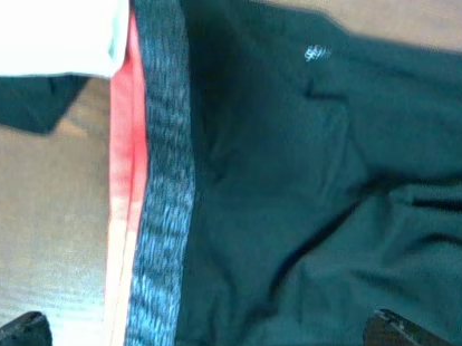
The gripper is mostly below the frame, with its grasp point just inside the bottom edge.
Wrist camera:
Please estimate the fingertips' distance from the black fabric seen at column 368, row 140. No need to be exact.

27 centimetres

